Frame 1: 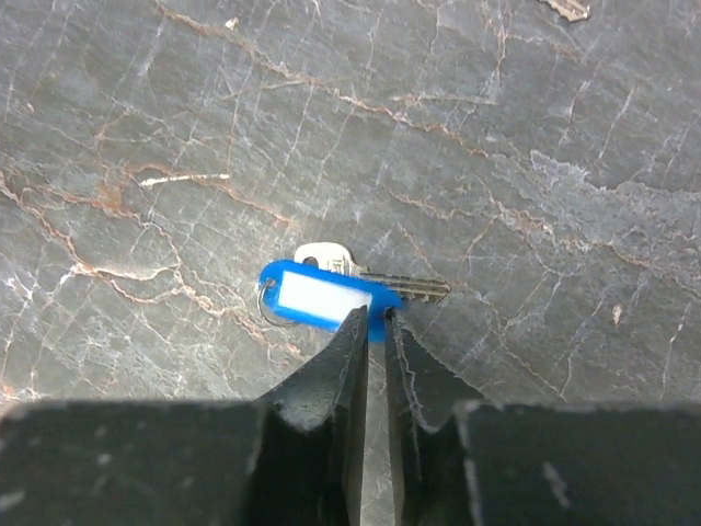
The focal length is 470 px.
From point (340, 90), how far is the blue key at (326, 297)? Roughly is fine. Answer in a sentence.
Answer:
It comes to 7 cm.
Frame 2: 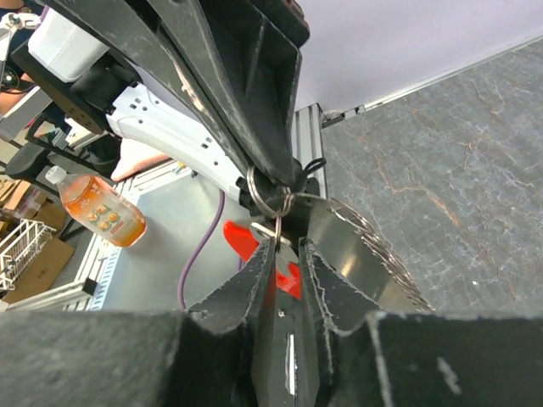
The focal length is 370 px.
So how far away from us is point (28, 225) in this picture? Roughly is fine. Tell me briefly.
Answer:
Looks like 247 cm.
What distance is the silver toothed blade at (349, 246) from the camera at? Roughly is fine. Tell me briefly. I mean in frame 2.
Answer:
Estimated at 14 cm.
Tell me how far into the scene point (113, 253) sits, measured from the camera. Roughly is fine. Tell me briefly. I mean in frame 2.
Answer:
Estimated at 80 cm.
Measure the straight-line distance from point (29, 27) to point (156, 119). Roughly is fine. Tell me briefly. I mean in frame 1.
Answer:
Just about 6 cm.
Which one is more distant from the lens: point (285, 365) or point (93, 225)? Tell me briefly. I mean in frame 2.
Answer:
point (93, 225)
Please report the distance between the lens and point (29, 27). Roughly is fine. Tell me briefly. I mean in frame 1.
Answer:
Roughly 19 cm from the viewpoint.
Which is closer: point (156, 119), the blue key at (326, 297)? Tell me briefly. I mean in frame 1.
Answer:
The blue key at (326, 297).
